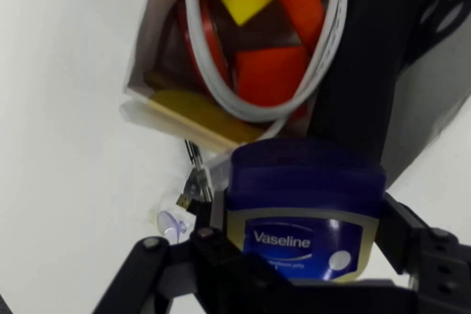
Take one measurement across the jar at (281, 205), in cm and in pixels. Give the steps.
Physical size ~ 7.0 cm
Opposite edges: (225, 196), (377, 221)
Size in pixels = sqrt((377 - 225)**2 + (221 - 196)**2) = 154 px
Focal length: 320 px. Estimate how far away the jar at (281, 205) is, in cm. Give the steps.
Depth = focal length * physical size / size in pixels = 320 * 7.0 / 154 = 14.5 cm
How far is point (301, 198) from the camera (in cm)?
14.1
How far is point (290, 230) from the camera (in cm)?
14.4
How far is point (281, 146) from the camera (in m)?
0.16
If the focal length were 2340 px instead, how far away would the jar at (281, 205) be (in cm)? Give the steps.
Depth = focal length * physical size / size in pixels = 2340 * 7.0 / 154 = 106.4 cm
